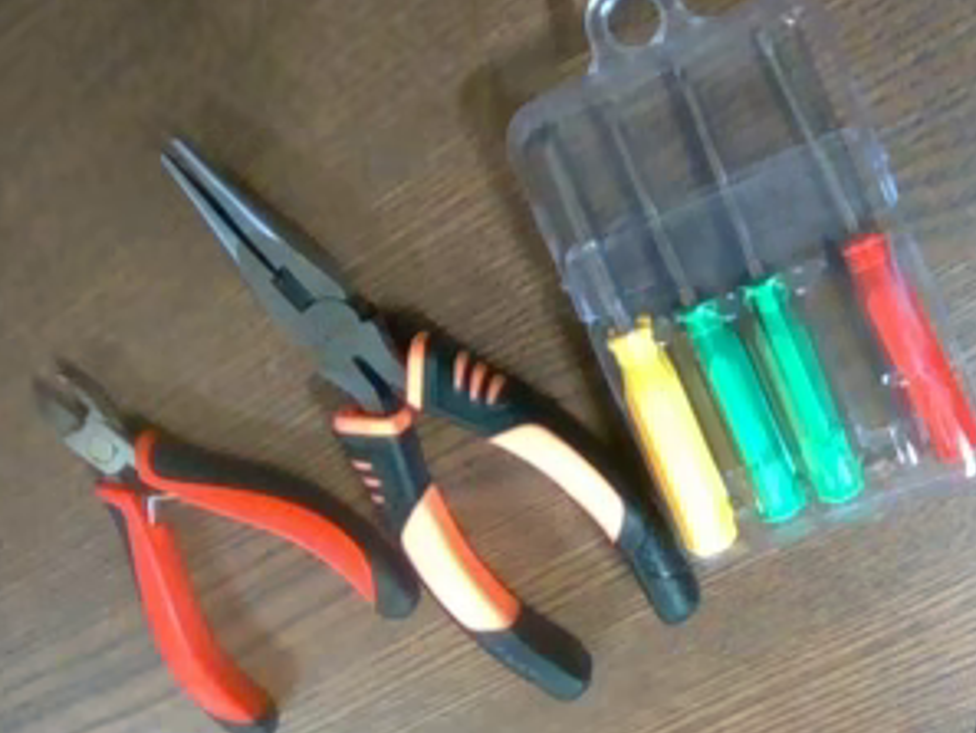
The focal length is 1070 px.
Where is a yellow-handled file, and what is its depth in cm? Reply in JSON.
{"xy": [662, 415], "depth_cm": 23.9}
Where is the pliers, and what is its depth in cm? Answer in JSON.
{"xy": [405, 379], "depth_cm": 25.3}
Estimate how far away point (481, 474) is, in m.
0.27
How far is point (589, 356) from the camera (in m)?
0.26
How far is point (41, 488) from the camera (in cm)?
29.6
